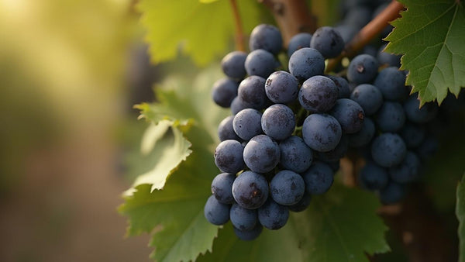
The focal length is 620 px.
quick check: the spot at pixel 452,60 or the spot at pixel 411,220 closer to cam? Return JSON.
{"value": "spot at pixel 452,60"}
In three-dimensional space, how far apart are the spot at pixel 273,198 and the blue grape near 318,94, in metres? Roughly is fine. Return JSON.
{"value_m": 0.04}
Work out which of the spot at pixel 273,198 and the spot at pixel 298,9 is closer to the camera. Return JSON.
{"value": "spot at pixel 273,198"}
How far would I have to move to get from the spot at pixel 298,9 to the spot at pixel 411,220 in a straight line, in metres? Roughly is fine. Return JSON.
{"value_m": 0.13}
